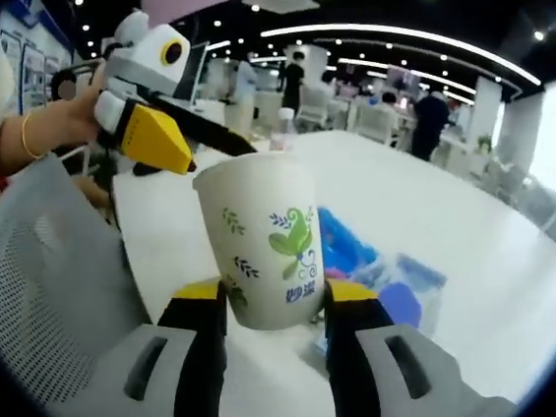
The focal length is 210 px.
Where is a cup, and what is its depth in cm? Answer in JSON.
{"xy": [257, 198], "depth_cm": 8.6}
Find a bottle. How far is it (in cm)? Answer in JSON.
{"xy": [281, 139], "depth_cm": 44.2}
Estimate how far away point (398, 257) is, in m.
0.27
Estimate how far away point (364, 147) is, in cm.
91.6
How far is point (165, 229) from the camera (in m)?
0.32
